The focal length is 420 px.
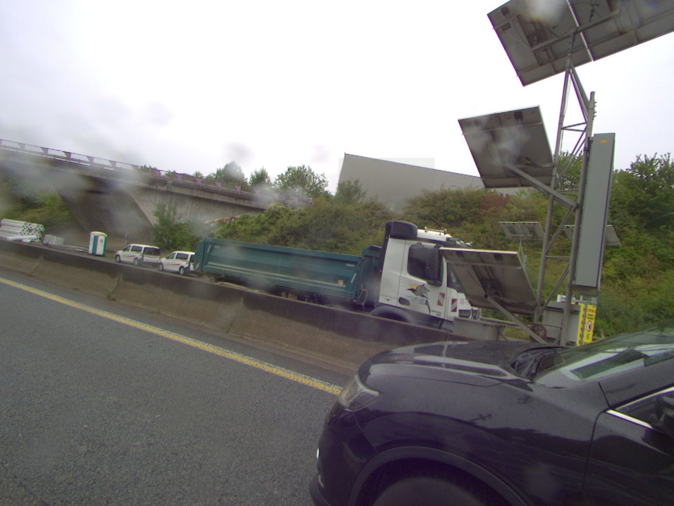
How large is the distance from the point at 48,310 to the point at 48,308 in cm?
6

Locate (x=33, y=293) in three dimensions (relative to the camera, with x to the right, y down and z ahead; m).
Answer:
(-6.47, 0.84, 9.33)

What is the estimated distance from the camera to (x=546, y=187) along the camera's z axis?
6244 millimetres

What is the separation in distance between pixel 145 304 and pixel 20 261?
6.53 m

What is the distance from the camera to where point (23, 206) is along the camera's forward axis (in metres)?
74.0

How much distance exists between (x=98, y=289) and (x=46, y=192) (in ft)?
267

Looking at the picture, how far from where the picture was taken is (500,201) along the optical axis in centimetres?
3687

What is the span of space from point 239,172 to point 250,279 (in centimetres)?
5908

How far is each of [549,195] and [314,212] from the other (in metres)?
34.8

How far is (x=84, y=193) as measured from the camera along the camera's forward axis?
55642mm

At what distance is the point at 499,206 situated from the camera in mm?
36650

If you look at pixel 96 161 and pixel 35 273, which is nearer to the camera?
pixel 35 273

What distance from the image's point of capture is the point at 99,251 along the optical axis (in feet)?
141

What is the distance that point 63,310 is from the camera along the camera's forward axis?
7.86 m

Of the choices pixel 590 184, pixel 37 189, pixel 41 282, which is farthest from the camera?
pixel 37 189

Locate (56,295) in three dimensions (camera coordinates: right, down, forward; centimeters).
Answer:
(-602, 89, 936)

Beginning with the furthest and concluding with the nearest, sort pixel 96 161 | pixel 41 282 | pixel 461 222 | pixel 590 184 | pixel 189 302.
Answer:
pixel 96 161 > pixel 461 222 > pixel 41 282 > pixel 189 302 > pixel 590 184

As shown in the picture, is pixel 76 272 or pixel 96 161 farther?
pixel 96 161

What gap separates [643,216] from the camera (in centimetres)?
2937

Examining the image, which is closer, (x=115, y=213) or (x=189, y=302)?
(x=189, y=302)

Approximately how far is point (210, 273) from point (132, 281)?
378 cm

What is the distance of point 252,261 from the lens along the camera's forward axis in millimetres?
12353

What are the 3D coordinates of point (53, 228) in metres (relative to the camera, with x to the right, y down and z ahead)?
(-39.83, -3.28, 61.62)
